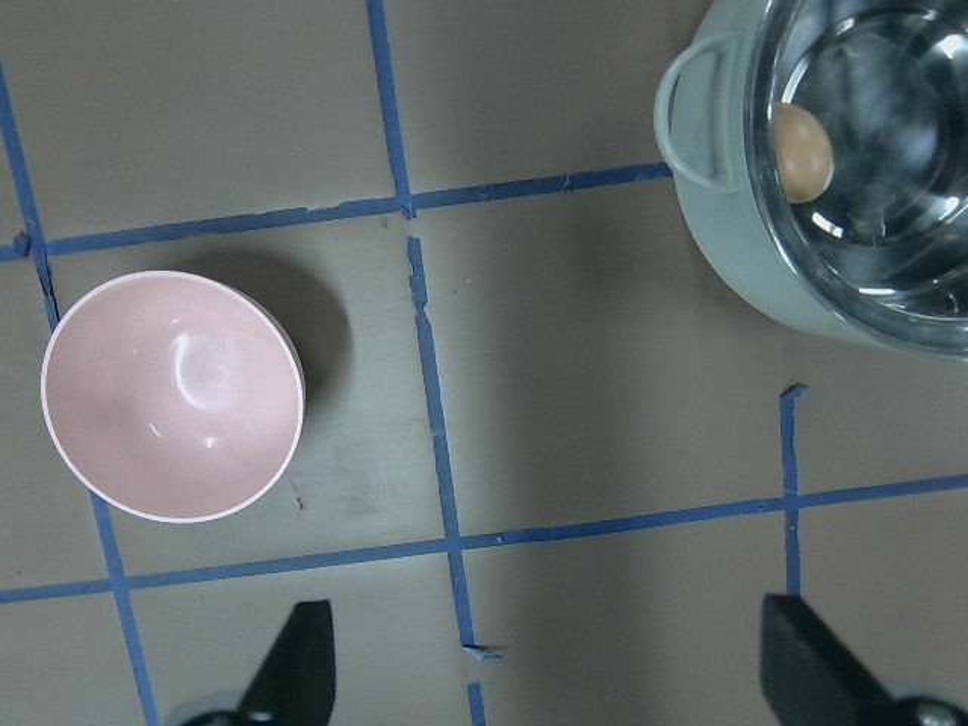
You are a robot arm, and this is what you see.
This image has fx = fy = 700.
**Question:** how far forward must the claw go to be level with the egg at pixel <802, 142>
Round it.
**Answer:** 23 cm from the fingertips.

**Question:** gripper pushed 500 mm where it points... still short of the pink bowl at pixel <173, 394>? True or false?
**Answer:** False.

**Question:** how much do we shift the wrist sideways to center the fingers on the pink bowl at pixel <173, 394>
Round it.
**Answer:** It comes to 22 cm left.

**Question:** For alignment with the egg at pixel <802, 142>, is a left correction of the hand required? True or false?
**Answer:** False.

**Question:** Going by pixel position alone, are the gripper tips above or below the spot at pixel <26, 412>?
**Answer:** The gripper tips appear below the spot at pixel <26, 412> in the shot.

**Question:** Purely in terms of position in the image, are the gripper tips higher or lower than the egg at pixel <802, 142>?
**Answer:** In the image, the gripper tips appear lower than the egg at pixel <802, 142>.

